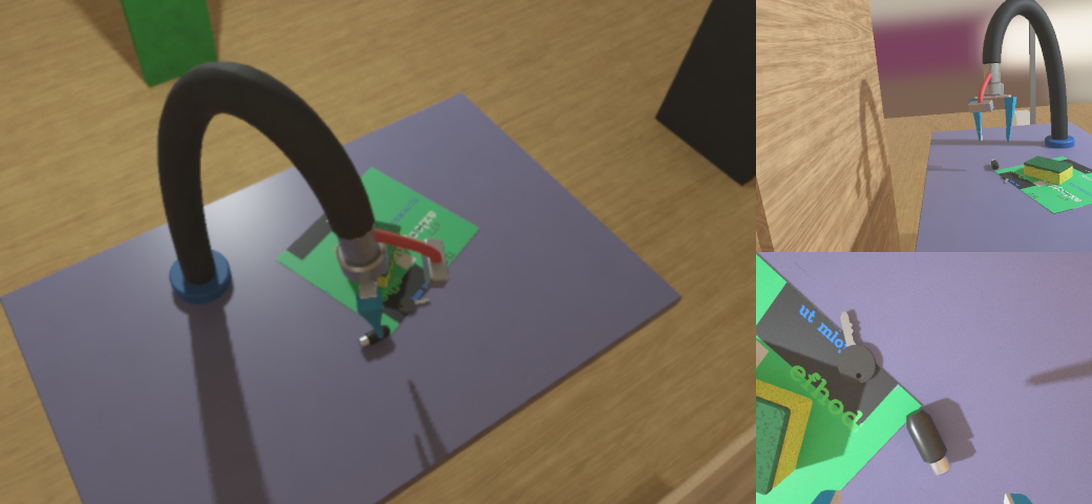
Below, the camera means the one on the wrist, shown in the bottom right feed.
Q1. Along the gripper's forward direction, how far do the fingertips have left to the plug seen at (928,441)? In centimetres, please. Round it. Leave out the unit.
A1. 6

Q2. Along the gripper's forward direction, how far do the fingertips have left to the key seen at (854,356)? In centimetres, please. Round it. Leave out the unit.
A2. 9

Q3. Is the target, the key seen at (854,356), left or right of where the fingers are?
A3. left

